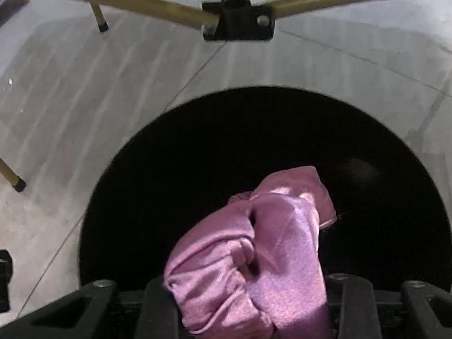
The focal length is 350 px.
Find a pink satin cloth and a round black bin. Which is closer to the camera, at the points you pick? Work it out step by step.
Pink satin cloth: pixel (257, 288), depth ≈ 9.7 cm
Round black bin: pixel (212, 149), depth ≈ 27.3 cm
Compare the depths: 9.7 < 27.3
Closer: pink satin cloth
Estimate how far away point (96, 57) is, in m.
0.67
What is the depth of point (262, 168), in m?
0.30
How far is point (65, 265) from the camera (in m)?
0.45
